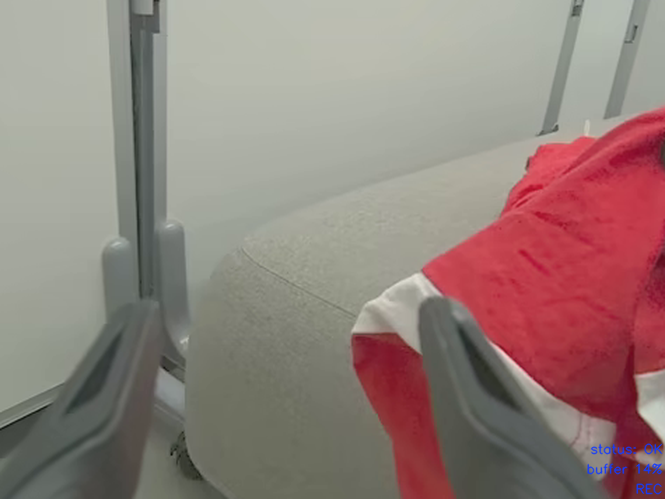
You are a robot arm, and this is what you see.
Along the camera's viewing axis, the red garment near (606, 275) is 0.198 m out.
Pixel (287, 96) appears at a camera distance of 0.939 m.
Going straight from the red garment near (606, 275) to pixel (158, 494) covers 0.684 m.
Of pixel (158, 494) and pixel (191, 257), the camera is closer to pixel (158, 494).
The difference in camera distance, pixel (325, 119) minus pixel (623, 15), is -0.383 m.
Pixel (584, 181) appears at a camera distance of 0.211 m.
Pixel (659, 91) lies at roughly 1.388 m from the camera.
